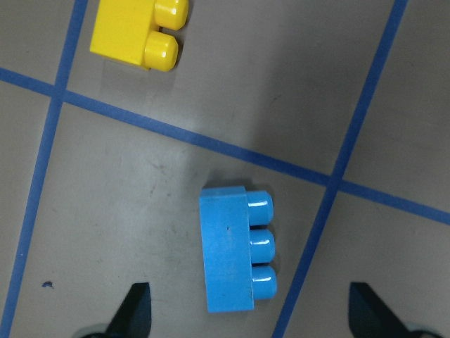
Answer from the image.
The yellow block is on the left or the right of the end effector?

Left, I think.

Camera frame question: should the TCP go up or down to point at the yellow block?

Up, toward the yellow block.

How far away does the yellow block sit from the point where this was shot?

The depth is 22.9 cm.

